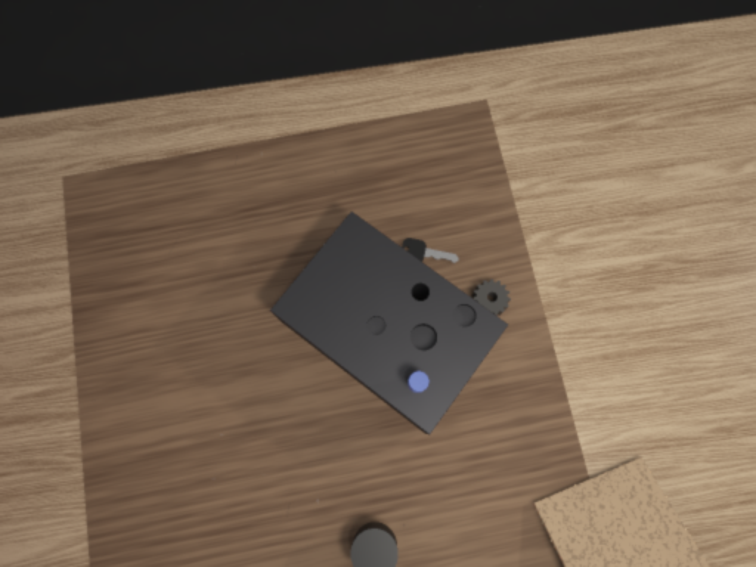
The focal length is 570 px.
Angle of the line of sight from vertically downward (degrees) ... 14
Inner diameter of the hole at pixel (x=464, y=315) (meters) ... 0.016
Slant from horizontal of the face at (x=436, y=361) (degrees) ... 0
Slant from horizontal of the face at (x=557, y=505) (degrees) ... 19
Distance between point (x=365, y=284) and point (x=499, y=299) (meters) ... 0.108
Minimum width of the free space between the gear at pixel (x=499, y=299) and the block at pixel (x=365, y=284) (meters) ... 0.005
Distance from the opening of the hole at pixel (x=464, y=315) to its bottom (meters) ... 0.005
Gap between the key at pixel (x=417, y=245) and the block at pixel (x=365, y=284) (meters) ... 0.005
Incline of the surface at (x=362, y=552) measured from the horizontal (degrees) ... 0
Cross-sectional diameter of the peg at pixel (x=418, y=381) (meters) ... 0.013
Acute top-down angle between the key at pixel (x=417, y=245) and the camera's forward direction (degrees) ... 76
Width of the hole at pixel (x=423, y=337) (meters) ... 0.019
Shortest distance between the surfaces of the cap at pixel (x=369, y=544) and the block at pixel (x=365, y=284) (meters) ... 0.070
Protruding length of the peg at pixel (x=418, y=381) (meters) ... 0.021
